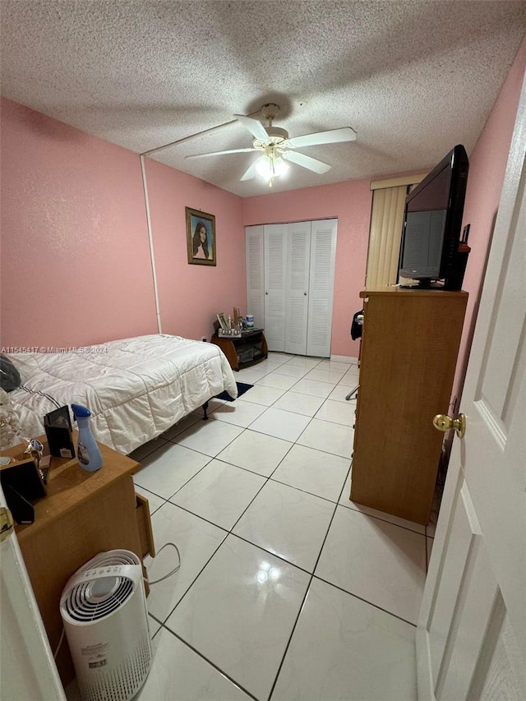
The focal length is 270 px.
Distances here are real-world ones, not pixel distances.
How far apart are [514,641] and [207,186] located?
429 centimetres

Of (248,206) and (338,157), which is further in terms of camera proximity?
(248,206)

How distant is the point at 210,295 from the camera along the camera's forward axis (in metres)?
3.92

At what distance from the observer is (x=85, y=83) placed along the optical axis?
1714mm

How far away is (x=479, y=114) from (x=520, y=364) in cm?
262

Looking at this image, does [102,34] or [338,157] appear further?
[338,157]

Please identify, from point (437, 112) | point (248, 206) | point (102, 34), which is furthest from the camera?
point (248, 206)

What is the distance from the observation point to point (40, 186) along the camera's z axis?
2.11m

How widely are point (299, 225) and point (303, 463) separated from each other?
3.33 metres

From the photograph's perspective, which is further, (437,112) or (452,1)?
(437,112)

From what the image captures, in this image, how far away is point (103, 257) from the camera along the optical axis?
260cm

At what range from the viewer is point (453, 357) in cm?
126

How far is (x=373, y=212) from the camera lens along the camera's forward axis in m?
3.45

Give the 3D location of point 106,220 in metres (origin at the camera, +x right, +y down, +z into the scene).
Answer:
(-1.48, -1.23, 2.58)

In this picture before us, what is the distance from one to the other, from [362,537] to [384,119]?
2901 mm

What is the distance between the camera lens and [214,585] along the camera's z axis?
1.19m

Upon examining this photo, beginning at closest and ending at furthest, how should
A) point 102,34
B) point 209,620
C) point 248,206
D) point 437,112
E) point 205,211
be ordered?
1. point 209,620
2. point 102,34
3. point 437,112
4. point 205,211
5. point 248,206

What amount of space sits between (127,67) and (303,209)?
2692mm

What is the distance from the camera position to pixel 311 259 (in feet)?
13.1

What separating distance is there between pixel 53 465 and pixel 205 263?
3194 millimetres

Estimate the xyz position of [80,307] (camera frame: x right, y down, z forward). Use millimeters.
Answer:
(-1659, -389, 2479)

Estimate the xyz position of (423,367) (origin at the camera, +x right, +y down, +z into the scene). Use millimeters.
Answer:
(773, 83, 1308)

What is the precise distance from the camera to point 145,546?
1.24 m
